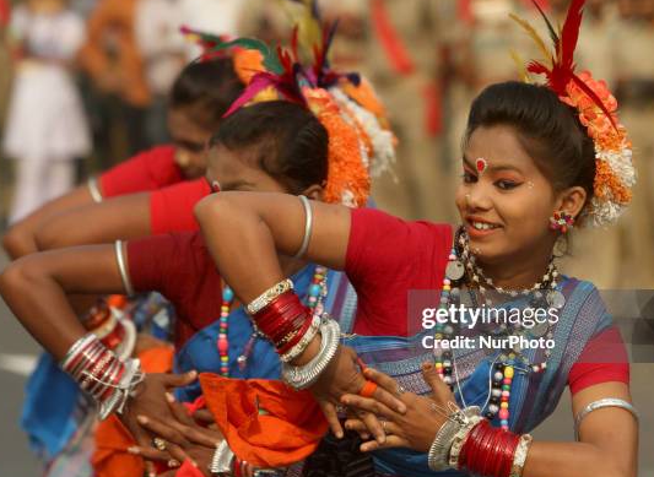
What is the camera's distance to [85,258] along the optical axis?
815 cm

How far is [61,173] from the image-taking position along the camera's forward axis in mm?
24991

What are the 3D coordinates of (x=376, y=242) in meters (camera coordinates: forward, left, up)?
(6.91, -0.10, -0.01)

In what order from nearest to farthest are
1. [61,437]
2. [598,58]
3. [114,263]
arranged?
[114,263], [61,437], [598,58]

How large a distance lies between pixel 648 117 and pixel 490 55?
143cm

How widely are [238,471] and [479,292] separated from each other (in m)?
1.09

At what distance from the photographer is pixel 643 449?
10.1 m

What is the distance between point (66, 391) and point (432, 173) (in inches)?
482

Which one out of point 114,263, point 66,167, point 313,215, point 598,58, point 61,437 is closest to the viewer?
point 313,215

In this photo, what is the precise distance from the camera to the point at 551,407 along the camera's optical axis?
23.6ft

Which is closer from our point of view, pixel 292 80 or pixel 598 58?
pixel 292 80

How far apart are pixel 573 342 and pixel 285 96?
8.18 feet

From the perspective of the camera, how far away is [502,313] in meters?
7.07

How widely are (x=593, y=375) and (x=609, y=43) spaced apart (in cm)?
1207

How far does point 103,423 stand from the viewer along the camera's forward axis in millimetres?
8800

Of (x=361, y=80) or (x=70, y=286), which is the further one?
(x=361, y=80)

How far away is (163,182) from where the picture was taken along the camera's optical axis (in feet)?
34.4

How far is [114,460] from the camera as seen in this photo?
8729mm

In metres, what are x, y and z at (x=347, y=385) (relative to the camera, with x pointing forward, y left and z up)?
(6.68, -0.04, -0.29)

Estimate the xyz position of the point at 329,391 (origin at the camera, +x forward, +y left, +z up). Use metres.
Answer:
(6.73, 0.00, -0.30)

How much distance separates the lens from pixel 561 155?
7092 millimetres

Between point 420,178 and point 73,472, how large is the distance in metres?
12.8

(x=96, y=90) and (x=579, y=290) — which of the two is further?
(x=96, y=90)
